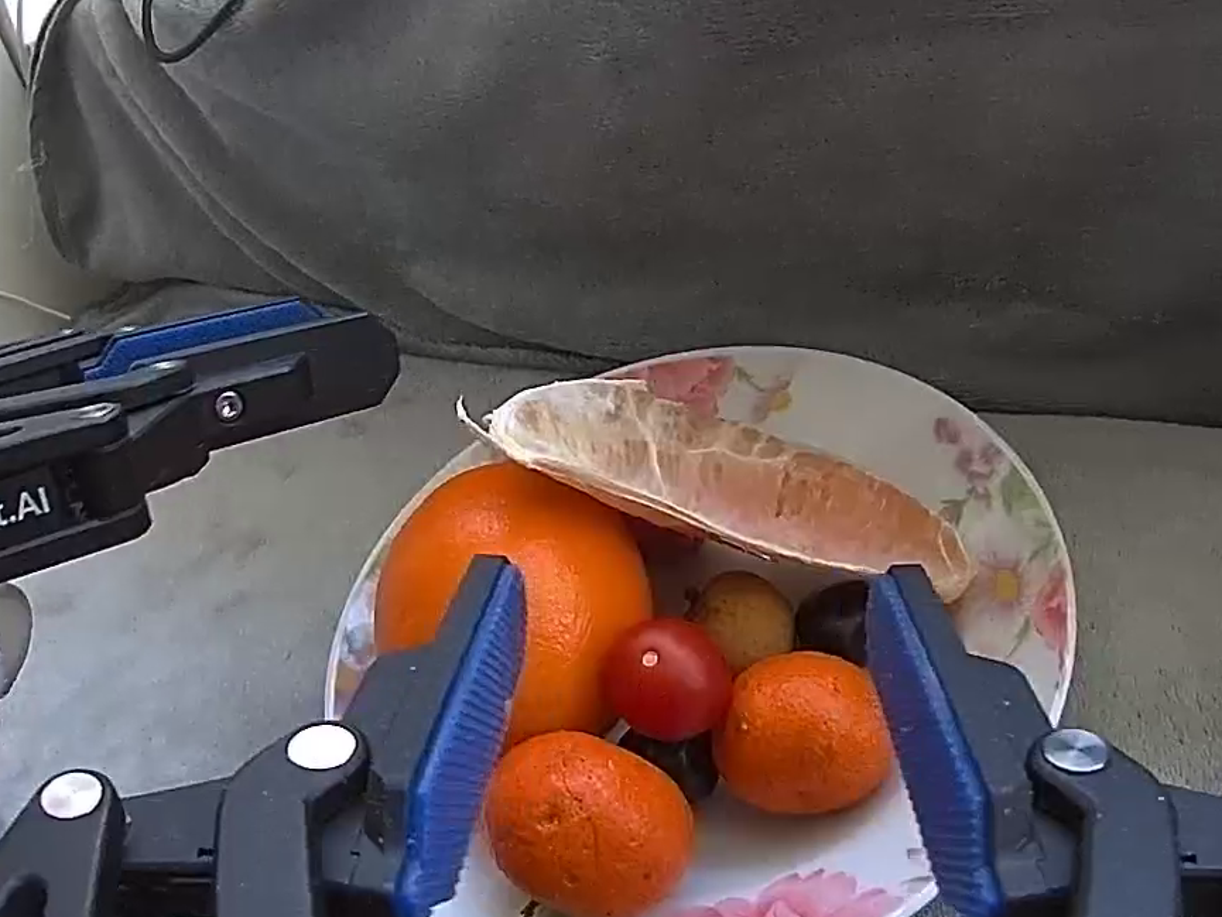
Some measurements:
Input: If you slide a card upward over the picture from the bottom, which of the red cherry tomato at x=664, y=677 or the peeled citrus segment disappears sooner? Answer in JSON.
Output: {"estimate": "the red cherry tomato"}
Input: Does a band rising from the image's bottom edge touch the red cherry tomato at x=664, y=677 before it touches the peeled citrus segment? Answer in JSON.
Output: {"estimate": "yes"}
